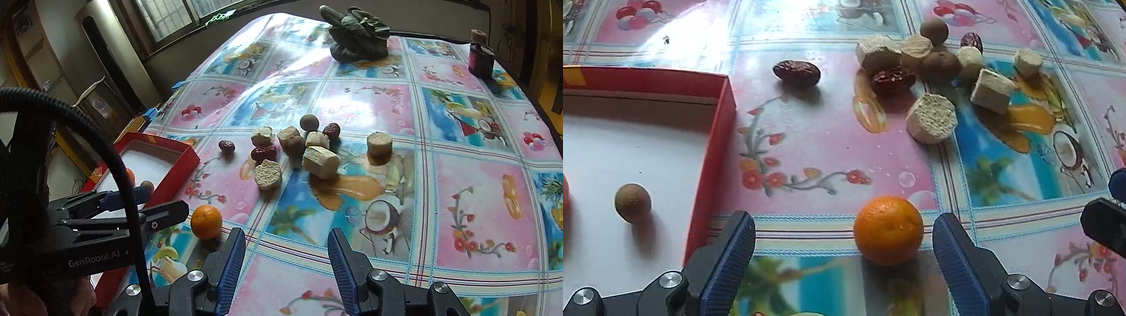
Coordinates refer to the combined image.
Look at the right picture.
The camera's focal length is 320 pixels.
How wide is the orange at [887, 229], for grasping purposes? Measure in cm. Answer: Somewhere near 3.3 cm.
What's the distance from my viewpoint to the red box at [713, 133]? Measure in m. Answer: 0.157 m or so.
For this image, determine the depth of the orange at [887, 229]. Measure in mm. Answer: 139 mm, roughly.
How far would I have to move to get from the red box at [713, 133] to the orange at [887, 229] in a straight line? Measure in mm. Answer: Roughly 99 mm in a straight line.
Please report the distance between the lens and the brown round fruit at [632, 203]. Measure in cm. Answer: Maybe 13.8 cm.
